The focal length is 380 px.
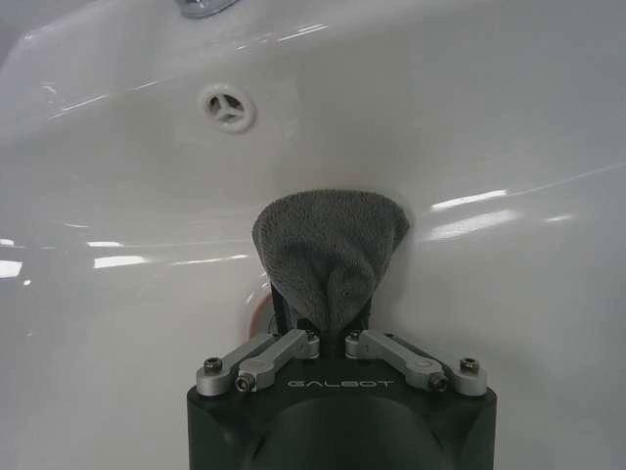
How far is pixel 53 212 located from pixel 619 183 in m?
0.347

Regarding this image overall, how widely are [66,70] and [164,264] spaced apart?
0.448ft

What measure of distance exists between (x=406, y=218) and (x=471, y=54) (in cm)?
8.1

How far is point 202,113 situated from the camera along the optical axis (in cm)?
20.0

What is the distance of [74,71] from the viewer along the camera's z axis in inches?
8.74

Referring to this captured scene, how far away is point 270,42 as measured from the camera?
0.178m

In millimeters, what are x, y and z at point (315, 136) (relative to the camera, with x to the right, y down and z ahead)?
(3, -52, 197)

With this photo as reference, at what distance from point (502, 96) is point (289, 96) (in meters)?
0.101

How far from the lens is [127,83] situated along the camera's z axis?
0.673 feet

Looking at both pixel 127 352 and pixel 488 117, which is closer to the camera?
pixel 488 117

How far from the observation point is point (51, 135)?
0.747 ft

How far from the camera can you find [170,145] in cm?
21.5

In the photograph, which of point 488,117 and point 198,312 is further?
point 198,312

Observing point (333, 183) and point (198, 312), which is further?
point (198, 312)

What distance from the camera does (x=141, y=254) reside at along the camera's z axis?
10.94 inches

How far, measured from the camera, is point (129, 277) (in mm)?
282

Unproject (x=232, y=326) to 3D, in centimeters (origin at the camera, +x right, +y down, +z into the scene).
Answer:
(-5.1, 5.9, 25.3)
